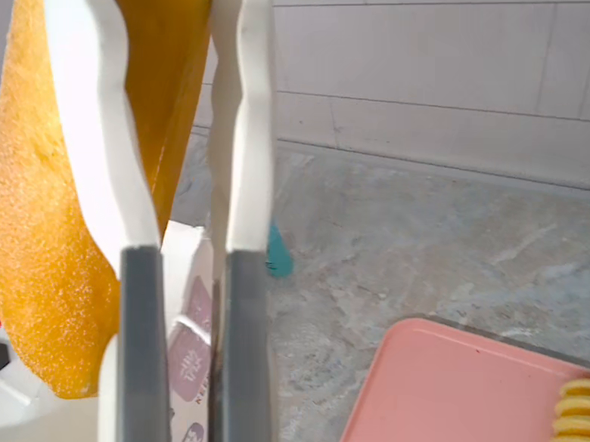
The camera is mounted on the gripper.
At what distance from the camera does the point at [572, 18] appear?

roughly 53.6 cm

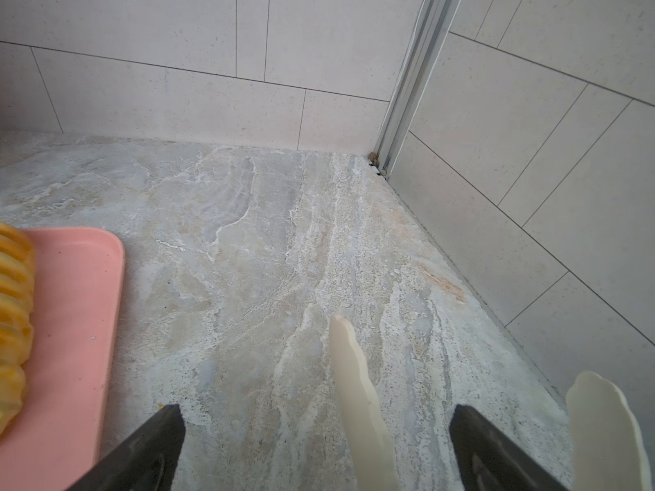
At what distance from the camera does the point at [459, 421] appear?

roughly 8.5 cm

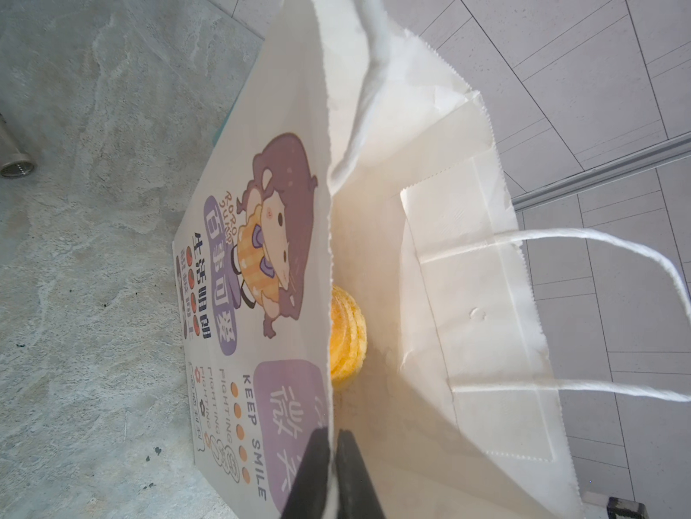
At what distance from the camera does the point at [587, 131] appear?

roughly 63.6 cm

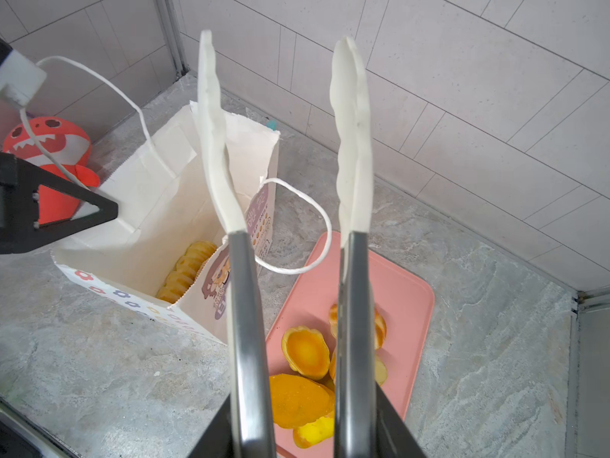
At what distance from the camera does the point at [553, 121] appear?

roughly 43.8 cm

